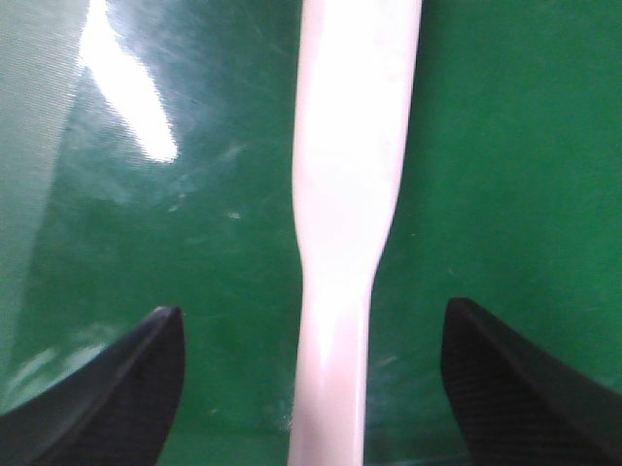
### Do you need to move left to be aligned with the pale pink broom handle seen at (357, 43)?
Nope.

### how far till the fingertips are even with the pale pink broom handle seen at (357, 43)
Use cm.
Close to 6.8cm.

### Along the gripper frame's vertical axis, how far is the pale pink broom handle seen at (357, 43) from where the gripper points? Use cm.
Shift 6.8cm up.

